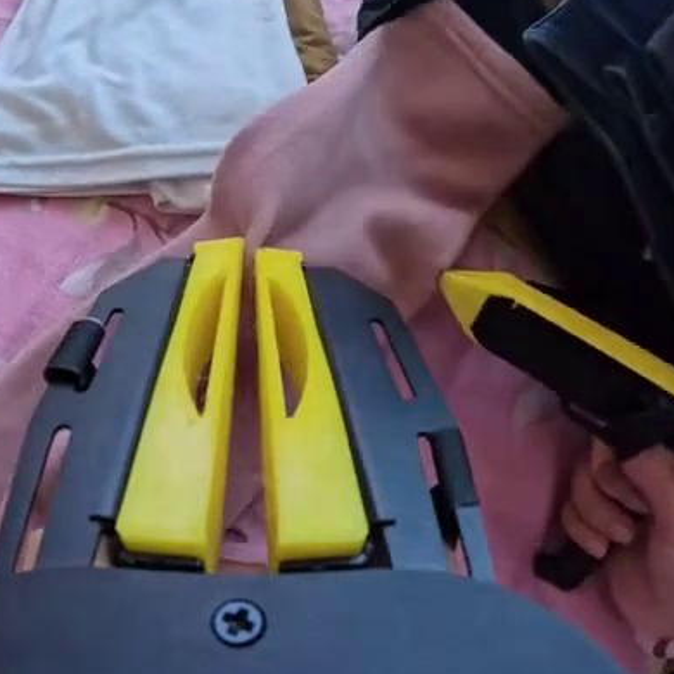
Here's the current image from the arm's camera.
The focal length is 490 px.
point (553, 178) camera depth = 24.3 centimetres.
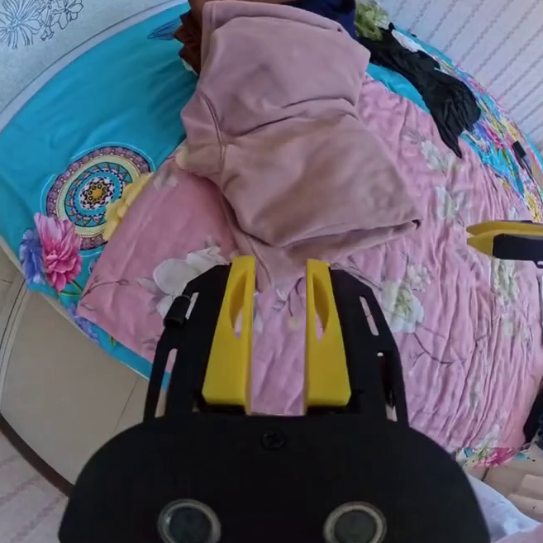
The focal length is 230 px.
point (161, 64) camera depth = 41.5 centimetres.
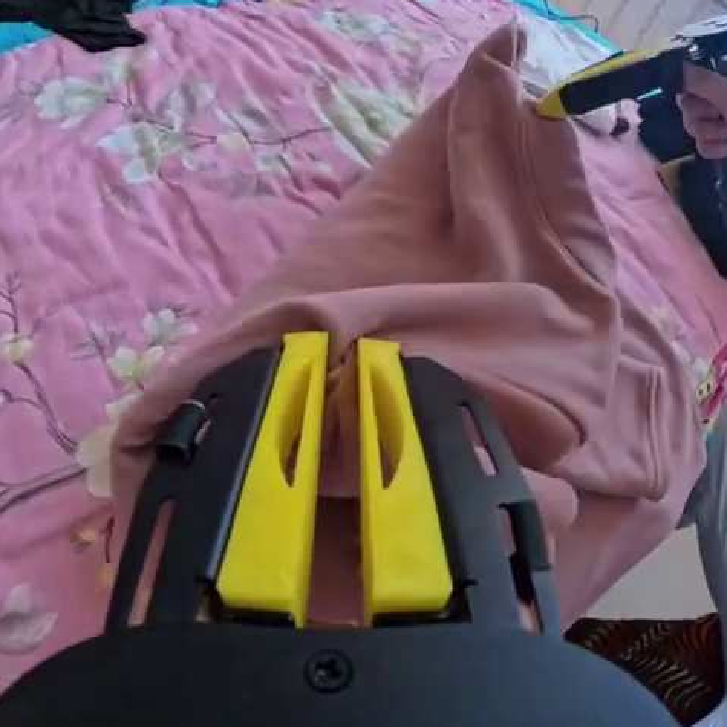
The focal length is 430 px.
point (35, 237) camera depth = 30.8 centimetres.
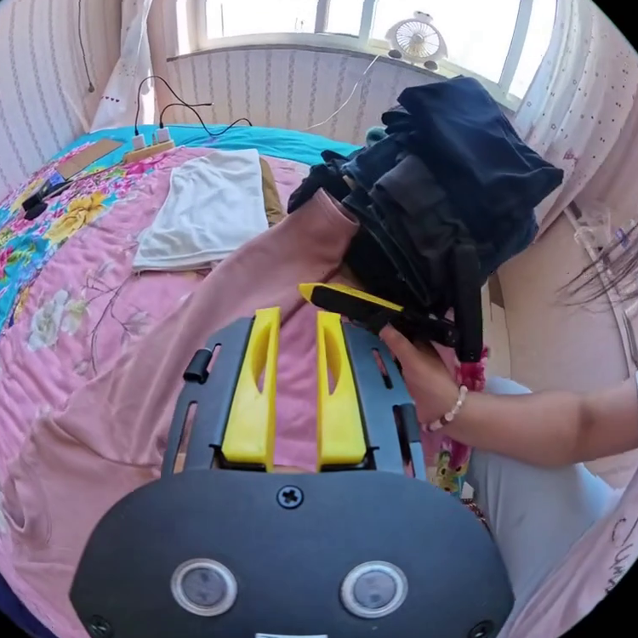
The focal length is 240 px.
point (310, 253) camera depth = 37.3 centimetres.
